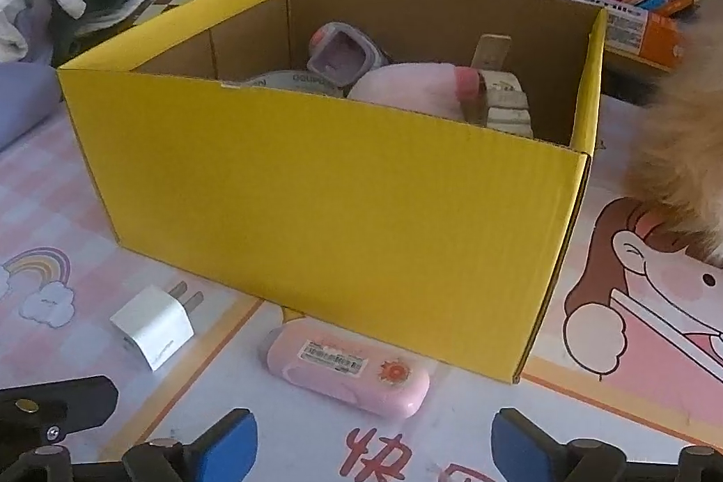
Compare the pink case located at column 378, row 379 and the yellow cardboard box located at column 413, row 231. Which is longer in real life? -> yellow cardboard box
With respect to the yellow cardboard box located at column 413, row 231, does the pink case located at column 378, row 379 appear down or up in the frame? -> down
